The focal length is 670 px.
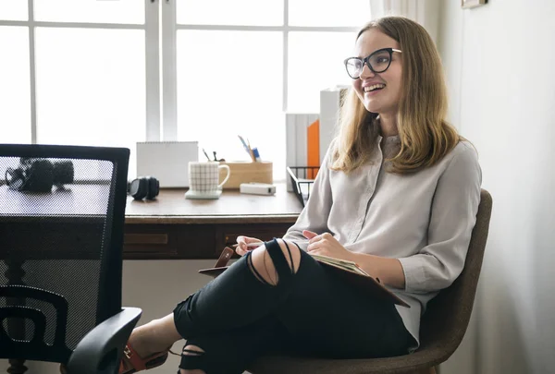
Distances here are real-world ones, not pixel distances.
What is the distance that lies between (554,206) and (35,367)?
1859mm

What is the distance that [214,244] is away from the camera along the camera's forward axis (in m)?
1.83

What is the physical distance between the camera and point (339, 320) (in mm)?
1336

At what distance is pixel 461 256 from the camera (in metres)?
1.42

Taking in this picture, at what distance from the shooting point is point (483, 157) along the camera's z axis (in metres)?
1.90

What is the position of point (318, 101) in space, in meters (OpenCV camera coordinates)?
(0.15, -0.32, 2.50)

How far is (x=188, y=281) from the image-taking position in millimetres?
2418

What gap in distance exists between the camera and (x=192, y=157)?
231 cm

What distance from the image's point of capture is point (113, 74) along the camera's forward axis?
2.43 meters

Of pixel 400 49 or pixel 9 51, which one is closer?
pixel 400 49

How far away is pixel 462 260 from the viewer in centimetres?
142

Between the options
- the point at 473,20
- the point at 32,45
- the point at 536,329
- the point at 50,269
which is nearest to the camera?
the point at 50,269

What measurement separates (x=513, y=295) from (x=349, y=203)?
0.48 meters

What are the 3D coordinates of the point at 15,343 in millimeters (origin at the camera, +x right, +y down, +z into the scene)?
(-499, 298, 1282)

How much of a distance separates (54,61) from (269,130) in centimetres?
81

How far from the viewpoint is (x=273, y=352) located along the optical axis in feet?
4.70

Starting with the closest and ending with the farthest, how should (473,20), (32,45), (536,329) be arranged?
1. (536,329)
2. (473,20)
3. (32,45)

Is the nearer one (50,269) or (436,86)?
(50,269)

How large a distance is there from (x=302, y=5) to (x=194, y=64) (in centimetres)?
45

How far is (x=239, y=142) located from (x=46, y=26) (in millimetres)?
796

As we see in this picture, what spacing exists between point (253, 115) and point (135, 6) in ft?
1.88

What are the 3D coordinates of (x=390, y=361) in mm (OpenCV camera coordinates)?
(223, 344, 1324)

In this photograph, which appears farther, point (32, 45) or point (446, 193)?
point (32, 45)
